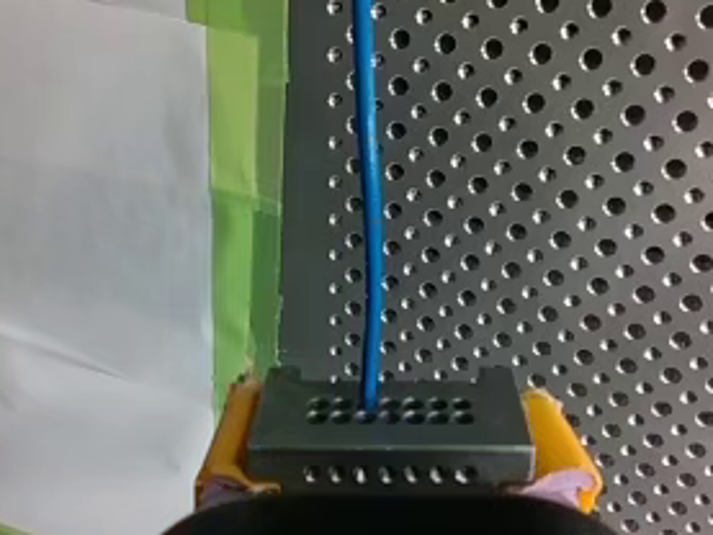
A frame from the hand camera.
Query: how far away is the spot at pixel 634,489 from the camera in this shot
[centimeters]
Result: roughly 40.1 cm
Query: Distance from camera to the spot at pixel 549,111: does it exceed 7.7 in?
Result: yes
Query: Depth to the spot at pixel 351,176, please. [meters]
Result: roughly 0.376 m
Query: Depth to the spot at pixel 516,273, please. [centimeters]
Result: roughly 37.1 cm
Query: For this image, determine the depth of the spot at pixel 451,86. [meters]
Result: roughly 0.338 m
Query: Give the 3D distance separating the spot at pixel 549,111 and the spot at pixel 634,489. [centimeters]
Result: roughly 20.7 cm
